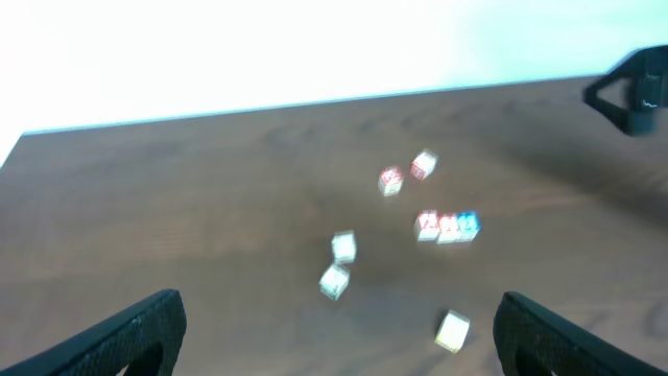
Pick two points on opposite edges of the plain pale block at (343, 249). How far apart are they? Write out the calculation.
Real span: about 4.6 cm
Opposite edges: (343, 232), (343, 262)
Span in pixels = 262 - 232 = 30 px
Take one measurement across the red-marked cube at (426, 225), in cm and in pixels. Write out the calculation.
Real span: about 4.7 cm
Opposite edges: (426, 211), (426, 240)
Span in pixels = 240 - 211 = 29 px
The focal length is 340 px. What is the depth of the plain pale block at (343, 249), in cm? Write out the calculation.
Depth = focal length * real span / span in pixels = 340 * 4.6 / 30 = 52.1 cm
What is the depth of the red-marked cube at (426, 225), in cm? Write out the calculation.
Depth = focal length * real span / span in pixels = 340 * 4.7 / 29 = 55.1 cm
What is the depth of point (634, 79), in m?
0.262
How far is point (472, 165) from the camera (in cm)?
64.8
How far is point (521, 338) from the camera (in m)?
0.081
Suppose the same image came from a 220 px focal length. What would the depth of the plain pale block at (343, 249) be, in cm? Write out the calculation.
Depth = focal length * real span / span in pixels = 220 * 4.6 / 30 = 33.7 cm
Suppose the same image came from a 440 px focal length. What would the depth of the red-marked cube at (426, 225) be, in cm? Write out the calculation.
Depth = focal length * real span / span in pixels = 440 * 4.7 / 29 = 71.3 cm
